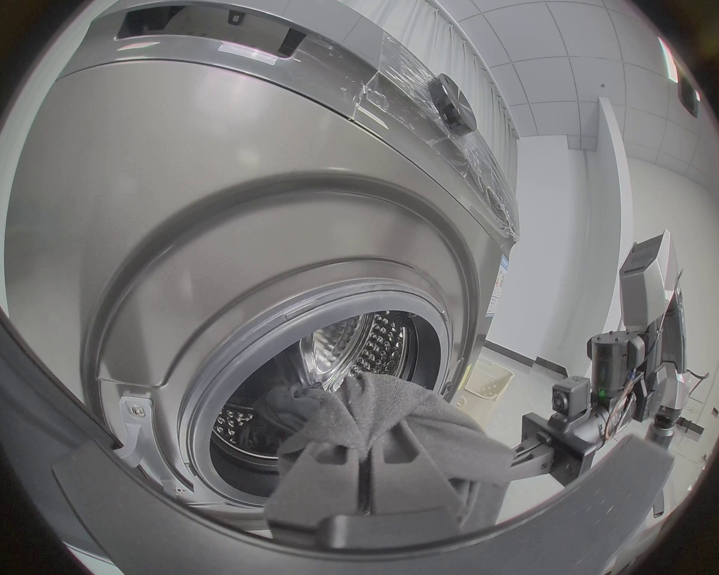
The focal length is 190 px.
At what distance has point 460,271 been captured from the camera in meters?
0.211

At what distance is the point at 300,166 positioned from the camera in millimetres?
84

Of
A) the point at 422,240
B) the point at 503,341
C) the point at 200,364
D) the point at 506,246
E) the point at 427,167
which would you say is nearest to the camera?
the point at 200,364

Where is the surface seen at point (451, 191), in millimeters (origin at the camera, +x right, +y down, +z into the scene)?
(82, -85, 152)

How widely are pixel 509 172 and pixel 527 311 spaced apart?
1.572m

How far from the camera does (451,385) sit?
0.992 feet

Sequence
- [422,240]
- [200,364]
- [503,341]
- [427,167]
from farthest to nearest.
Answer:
[503,341] > [422,240] > [427,167] > [200,364]

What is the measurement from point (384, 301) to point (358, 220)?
0.063 m

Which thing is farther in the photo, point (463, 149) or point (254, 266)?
point (463, 149)

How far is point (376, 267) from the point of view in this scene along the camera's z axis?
143 mm

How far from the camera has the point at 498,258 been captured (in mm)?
268

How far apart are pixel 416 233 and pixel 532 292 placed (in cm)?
243.4

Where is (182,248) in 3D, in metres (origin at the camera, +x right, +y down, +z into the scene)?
(-0.083, -0.018, 0.071)

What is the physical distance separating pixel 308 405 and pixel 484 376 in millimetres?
854

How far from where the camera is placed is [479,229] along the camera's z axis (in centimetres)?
20.1

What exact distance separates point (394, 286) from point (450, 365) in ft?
0.721

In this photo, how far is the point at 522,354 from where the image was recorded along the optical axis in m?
1.738

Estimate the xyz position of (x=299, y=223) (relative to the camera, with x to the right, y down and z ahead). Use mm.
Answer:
(-33, -35, 102)

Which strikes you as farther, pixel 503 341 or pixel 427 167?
pixel 503 341

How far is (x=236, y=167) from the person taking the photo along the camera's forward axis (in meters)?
0.069

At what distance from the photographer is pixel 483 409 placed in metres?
0.485

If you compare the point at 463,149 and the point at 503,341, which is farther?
the point at 503,341

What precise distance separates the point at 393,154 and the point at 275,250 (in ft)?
0.313
